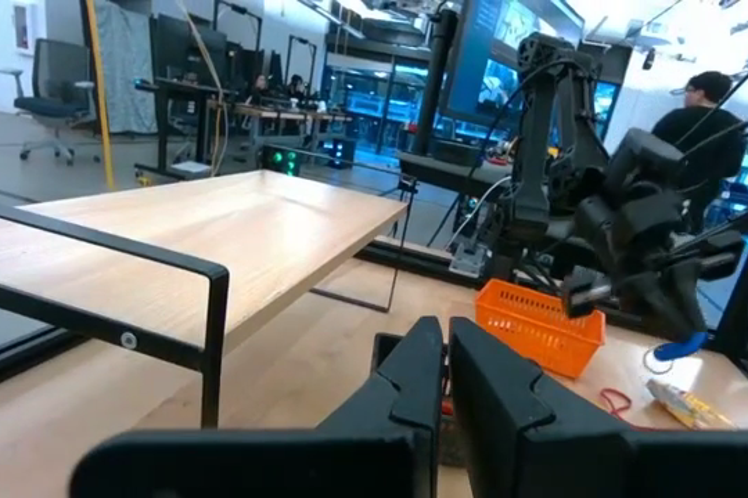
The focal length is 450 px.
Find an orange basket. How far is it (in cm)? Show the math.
Location: (561, 347)
Edges: (475, 309), (597, 348)
Span in pixels = √((597 − 475)² + (348 − 309)²) = 128 px
Real span ≈ 13.8 cm
Depth = focal length × real span / span in pixels = 450 × 13.8 / 128 = 48.5 cm
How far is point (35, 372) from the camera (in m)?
0.353
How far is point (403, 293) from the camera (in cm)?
65.6
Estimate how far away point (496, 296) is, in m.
0.623
